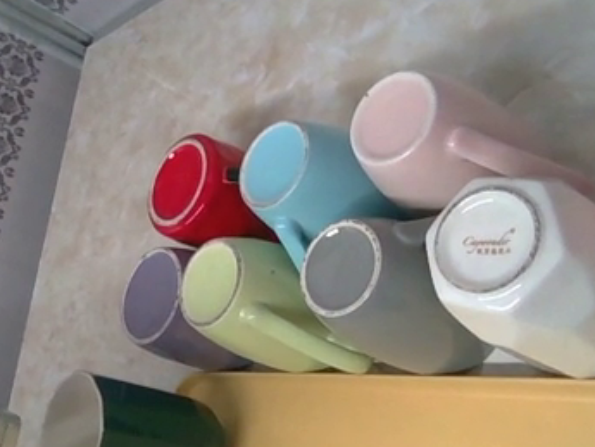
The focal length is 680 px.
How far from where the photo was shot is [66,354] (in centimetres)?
71.0

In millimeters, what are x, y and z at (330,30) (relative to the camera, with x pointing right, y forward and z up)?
(26, 577, 159)

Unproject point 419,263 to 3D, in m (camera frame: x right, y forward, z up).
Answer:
(0.060, 0.347, -0.020)

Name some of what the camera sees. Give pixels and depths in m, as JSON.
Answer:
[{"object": "dark green mug", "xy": [138, 440], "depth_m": 0.412}]

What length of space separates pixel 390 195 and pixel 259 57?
30.1cm

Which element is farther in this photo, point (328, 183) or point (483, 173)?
point (328, 183)

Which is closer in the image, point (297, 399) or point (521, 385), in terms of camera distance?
point (521, 385)

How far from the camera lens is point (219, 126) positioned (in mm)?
643

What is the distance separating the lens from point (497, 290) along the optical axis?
11.09 inches

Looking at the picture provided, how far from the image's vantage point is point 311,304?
358 mm

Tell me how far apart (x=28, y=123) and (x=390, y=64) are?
1.924 ft

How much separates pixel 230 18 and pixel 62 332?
38.3 cm

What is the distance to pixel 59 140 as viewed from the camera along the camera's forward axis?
3.089 ft

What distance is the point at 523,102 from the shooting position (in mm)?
434

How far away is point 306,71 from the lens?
1.912 ft

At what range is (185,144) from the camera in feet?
1.69

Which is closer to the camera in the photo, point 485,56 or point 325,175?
point 325,175

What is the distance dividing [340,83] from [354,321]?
25.9 cm
